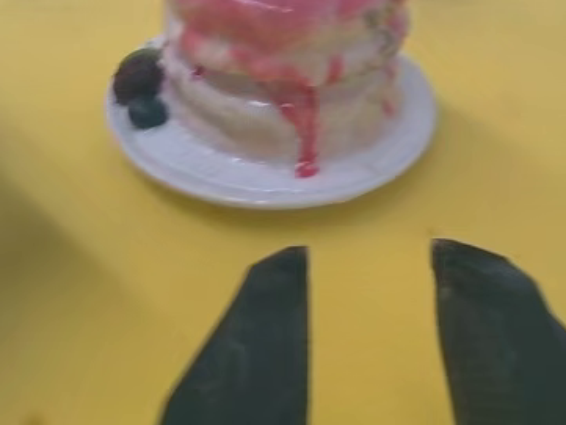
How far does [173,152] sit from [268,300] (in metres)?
0.133

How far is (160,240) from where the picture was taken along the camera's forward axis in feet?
0.645

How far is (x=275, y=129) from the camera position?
19.1 centimetres

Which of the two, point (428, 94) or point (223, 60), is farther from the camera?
point (428, 94)

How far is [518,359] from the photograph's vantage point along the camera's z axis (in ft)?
0.224

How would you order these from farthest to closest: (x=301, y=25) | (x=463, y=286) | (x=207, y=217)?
1. (x=207, y=217)
2. (x=301, y=25)
3. (x=463, y=286)

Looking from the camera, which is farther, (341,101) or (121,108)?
(121,108)

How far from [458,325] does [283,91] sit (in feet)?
0.386

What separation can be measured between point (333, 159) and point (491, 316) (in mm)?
127

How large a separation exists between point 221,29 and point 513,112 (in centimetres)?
13.5

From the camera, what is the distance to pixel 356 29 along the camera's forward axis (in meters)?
0.176

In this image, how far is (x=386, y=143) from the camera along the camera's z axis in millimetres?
206

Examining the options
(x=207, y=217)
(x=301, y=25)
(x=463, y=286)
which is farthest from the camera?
(x=207, y=217)

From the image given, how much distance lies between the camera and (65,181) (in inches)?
8.39

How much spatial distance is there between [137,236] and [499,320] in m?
0.143

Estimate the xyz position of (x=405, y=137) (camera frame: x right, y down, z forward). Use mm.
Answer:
(42, -26, 209)

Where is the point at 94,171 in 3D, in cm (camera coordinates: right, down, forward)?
(-6.5, -1.4, 21.7)

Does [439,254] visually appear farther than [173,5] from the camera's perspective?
No

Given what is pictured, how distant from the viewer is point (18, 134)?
230mm

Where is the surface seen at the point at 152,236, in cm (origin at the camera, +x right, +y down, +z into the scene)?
(-4.1, 0.7, 19.8)

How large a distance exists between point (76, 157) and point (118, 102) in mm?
25

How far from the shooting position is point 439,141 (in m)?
0.236

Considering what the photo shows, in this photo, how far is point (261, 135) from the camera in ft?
0.634
